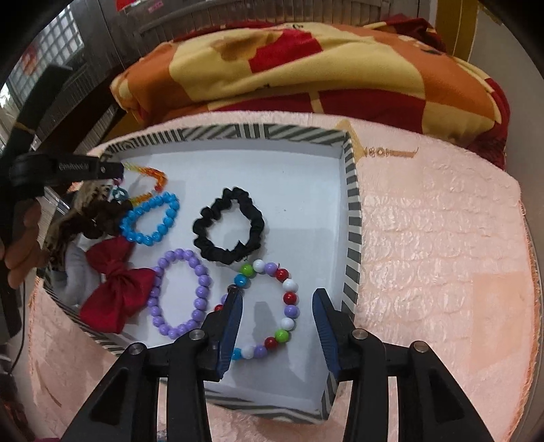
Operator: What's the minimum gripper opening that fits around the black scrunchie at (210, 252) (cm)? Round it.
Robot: Approximately 6cm.
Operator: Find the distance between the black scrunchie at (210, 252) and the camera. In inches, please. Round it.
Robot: Somewhere near 6in.
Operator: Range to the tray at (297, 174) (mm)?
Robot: Estimated at 192mm.
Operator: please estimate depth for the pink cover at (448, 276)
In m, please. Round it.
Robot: Estimated at 0.14m.
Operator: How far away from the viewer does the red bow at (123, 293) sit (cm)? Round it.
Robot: 14cm.
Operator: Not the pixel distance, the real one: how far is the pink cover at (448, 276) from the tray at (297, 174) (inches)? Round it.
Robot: The distance is about 7in.
